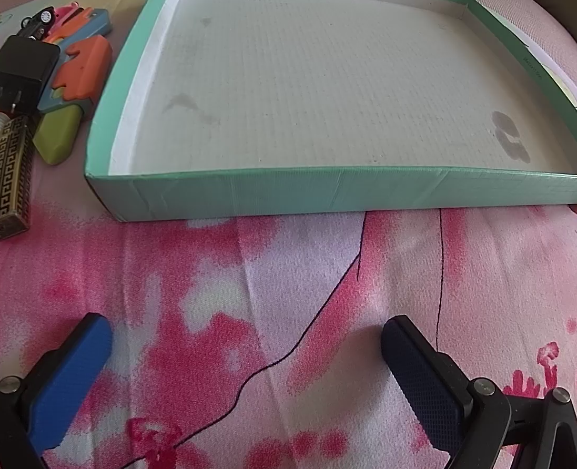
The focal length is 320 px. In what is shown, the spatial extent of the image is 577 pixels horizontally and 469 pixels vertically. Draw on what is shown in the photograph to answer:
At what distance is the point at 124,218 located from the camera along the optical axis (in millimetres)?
113

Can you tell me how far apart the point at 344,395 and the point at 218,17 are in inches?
9.56

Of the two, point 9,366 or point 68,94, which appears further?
point 68,94

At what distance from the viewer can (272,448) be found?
8.6cm

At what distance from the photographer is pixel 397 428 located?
92 millimetres

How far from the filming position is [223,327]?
0.103 metres

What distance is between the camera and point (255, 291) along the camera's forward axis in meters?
0.110

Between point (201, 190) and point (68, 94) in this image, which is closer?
point (201, 190)

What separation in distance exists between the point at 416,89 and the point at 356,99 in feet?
0.148

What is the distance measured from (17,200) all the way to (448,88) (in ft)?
0.813

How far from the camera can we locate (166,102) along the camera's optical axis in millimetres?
148

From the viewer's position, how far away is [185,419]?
0.087 m

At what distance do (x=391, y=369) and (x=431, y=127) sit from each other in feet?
0.405

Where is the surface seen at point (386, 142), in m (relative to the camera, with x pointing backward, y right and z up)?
(-0.147, 0.048, 0.044)

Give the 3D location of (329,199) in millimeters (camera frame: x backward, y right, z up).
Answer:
(-116, 15, 12)

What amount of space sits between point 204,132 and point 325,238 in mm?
73

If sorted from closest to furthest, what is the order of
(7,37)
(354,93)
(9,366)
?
(9,366) < (354,93) < (7,37)

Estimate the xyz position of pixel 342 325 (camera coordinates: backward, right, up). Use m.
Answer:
(-0.108, 0.019, -0.031)

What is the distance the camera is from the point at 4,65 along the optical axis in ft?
0.347

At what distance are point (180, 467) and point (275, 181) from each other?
9.8 cm

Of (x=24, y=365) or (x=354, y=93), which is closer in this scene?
(x=24, y=365)

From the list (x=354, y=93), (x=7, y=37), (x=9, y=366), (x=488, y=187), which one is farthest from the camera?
(x=7, y=37)

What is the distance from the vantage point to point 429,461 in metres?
0.085
